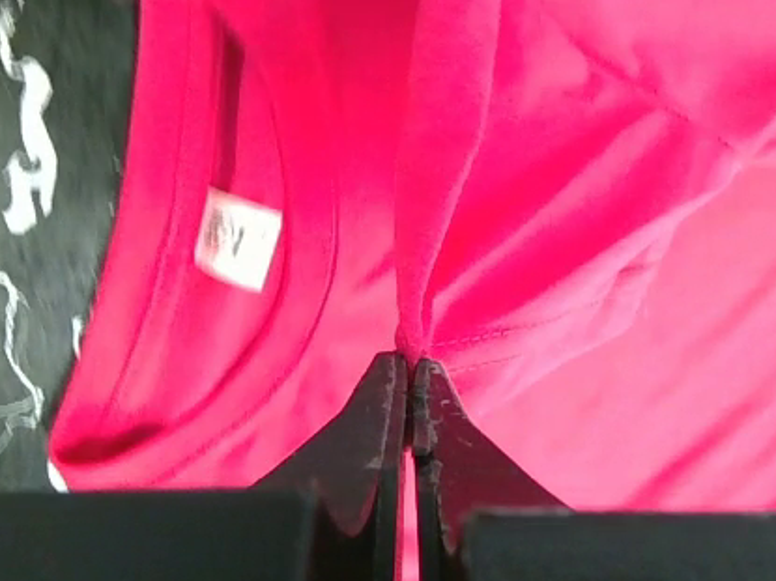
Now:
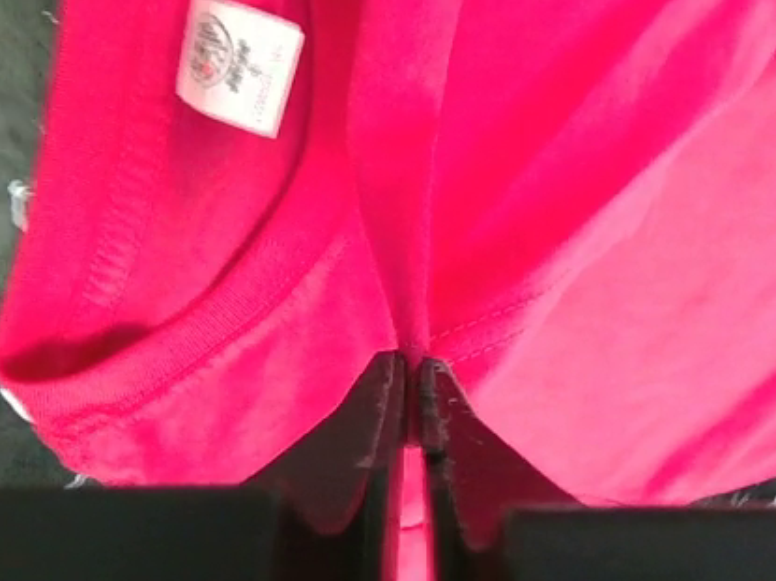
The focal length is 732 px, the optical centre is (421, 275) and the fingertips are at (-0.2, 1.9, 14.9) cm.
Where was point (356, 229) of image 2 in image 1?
[319, 352]
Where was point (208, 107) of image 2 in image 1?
[216, 269]
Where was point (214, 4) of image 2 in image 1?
[222, 200]
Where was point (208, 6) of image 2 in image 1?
[218, 201]
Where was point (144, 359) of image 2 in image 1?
[160, 448]
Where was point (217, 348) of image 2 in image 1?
[213, 441]
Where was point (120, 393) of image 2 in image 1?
[139, 474]
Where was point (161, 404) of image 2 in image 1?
[170, 482]
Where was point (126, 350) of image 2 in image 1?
[148, 441]
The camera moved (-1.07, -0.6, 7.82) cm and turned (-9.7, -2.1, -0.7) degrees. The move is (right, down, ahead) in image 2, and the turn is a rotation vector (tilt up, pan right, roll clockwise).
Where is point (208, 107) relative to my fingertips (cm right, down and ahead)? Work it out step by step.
In image 1: (216, 269)
Lens distortion: small
With the camera's turn undone = (216, 269) rotated by (9.7, 2.1, 0.7) degrees = (243, 142)
Disparity in x = 243 - 208 = 35 px
Pixels from centre = 243 - 421 = -178 px
Depth = (focal length · move right - pixels from centre · move ahead) / disparity = (732 · (-1.07) - (-178) · 7.82) / 35 = (-783.24 - (-1391.96)) / 35 = 608.72 / 35 = 17.4 cm
Right of the camera = (x - centre x) · depth / focal length = (208 - 421) · 17.4 / 732 = -5.1 cm
Down from the camera = (y - centre y) · depth / focal length = (107 - 275) · 17.4 / 732 = -4.0 cm
Offset = (right, down, depth) - fingertips = (-5.1, -4.0, 17.4) - (-0.2, 1.9, 14.9) = (-4.9, -5.9, 2.5) cm
Between the fingers? no
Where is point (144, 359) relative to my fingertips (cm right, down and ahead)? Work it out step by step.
In image 1: (160, 448)
Lens distortion: small
With the camera's turn undone = (160, 448) rotated by (9.7, 2.1, 0.7) degrees = (195, 317)
Disparity in x = 195 - 144 = 51 px
Pixels from centre = 195 - 421 = -226 px
Depth = (focal length · move right - pixels from centre · move ahead) / disparity = (732 · (-1.07) - (-226) · 7.82) / 51 = (-783.24 - (-1767.32)) / 51 = 984.08 / 51 = 19.3 cm
Right of the camera = (x - centre x) · depth / focal length = (144 - 421) · 19.3 / 732 = -7.3 cm
Down from the camera = (y - centre y) · depth / focal length = (359 - 275) · 19.3 / 732 = 2.2 cm
Offset = (right, down, depth) - fingertips = (-7.3, 2.2, 19.3) - (-0.2, 1.9, 14.9) = (-7.1, 0.3, 4.4) cm
Between the fingers? no
